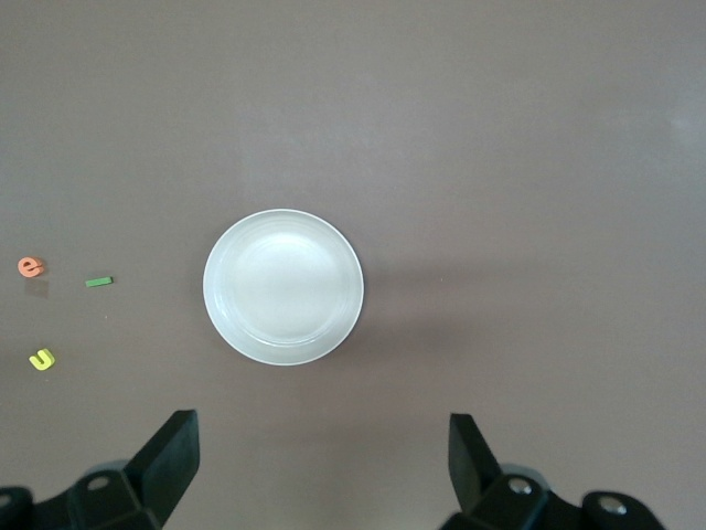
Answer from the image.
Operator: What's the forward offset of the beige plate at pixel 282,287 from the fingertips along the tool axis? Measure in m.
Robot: Still 0.389 m.
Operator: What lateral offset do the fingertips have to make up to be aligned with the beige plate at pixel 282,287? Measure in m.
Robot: Approximately 0.079 m left.
